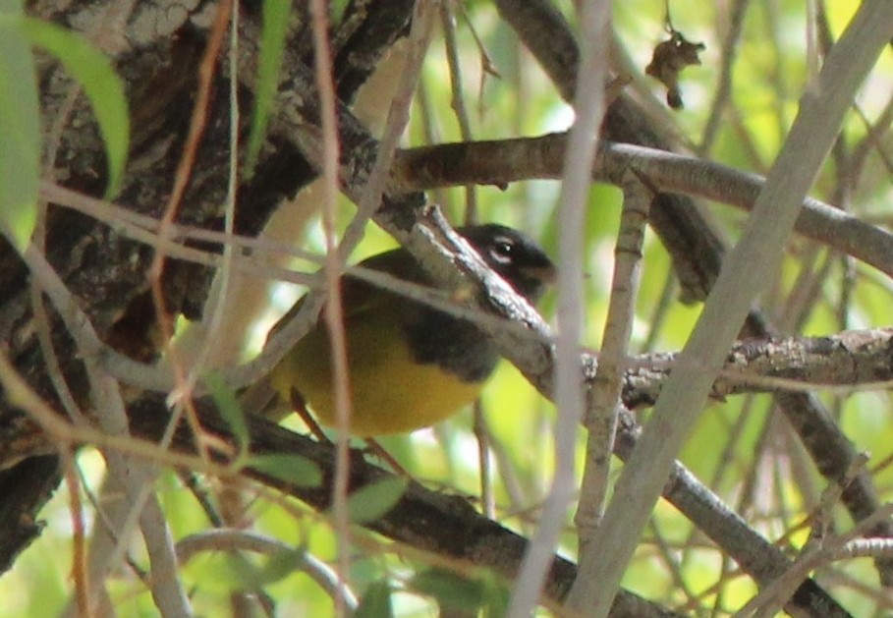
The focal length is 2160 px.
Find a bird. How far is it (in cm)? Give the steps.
Position in the image: (407, 341)
Endpoints: (277, 420), (546, 256)
Size in the image = sqrt((546 - 277)^2 + (420 - 256)^2) = 315 px
Real size: about 9.3 cm
Depth = focal length * real size / size in the image = 2160 * 9.3 / 315 = 63.8 cm
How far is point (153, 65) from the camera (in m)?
0.46
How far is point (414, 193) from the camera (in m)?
0.47
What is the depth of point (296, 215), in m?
0.60
